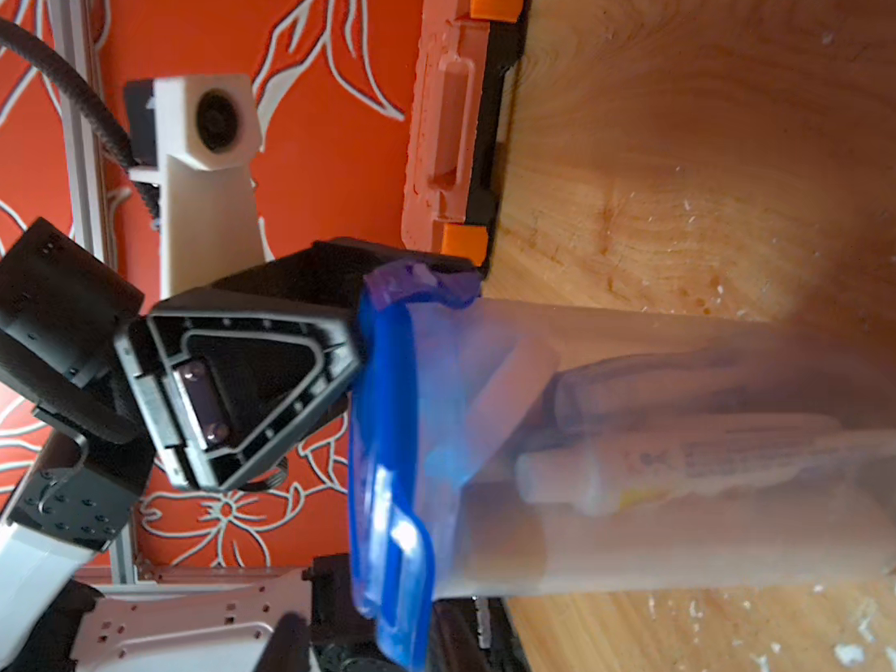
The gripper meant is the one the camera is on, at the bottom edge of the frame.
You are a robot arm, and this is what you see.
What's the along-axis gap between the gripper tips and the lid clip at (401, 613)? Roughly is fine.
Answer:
2 cm
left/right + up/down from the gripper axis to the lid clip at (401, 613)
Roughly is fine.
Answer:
right by 1 cm, down by 2 cm
